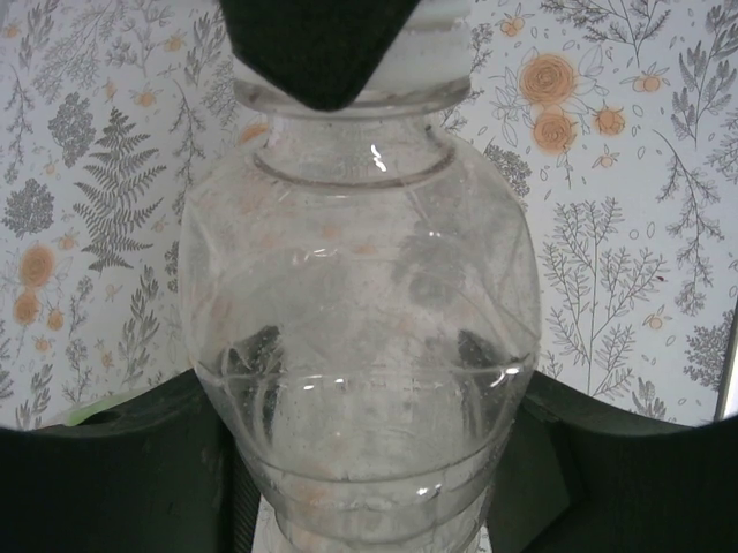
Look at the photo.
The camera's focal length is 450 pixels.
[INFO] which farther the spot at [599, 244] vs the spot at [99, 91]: The spot at [99, 91]
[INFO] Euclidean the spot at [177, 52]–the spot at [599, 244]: 40.4 cm
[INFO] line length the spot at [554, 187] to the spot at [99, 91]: 42.8 cm
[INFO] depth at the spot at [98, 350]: 40.8 cm
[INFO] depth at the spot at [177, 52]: 42.0 cm
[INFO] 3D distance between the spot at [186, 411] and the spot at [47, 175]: 47.5 cm
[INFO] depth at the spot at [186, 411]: 8.0 cm
